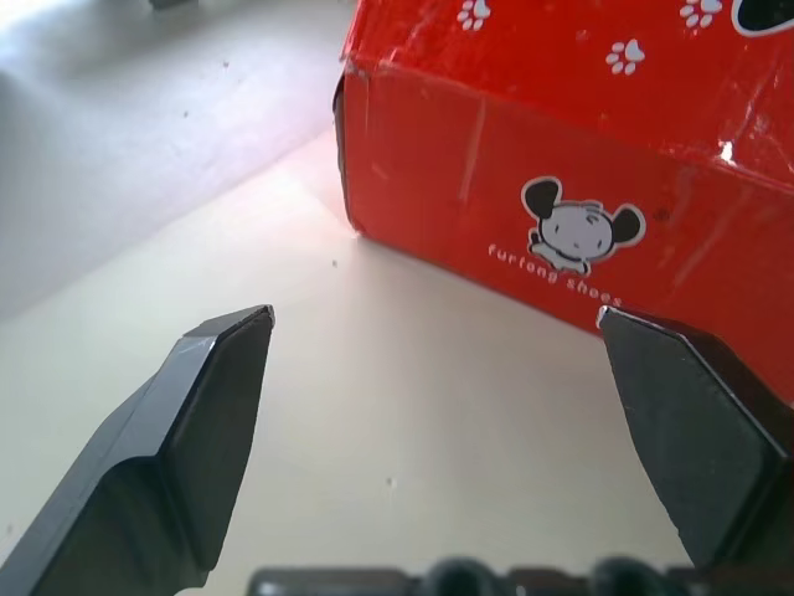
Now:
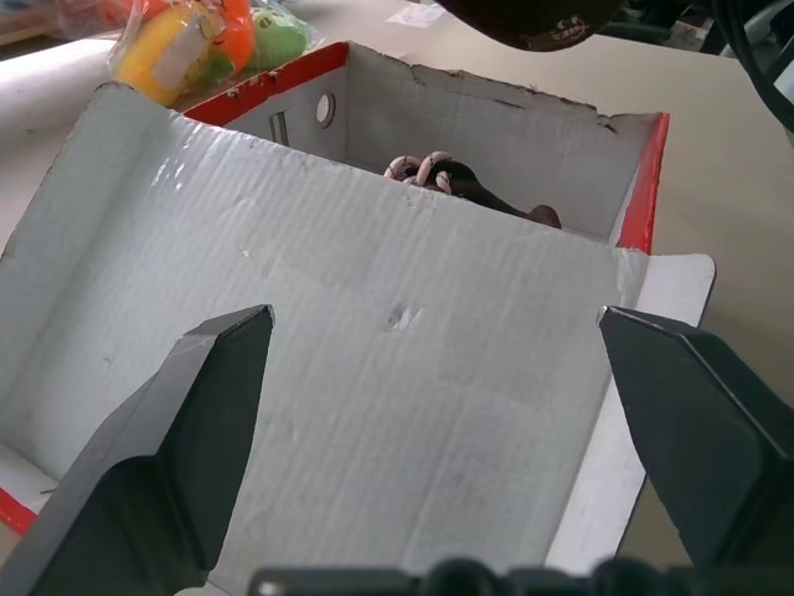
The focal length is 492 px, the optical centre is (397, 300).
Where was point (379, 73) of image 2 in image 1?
out of view
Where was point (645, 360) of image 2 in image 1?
on the gripper
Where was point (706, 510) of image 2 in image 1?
on the gripper
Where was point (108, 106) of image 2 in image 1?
out of view
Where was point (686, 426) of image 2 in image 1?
on the gripper
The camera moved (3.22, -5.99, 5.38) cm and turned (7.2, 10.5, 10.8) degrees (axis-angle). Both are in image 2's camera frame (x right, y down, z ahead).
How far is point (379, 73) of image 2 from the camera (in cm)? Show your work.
In image 1: out of view, so can't triangulate
Depth by eye ~ 26.3 cm
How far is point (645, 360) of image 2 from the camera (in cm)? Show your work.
In image 1: it moves with the camera, so can't triangulate
Depth by eye ~ 8.7 cm
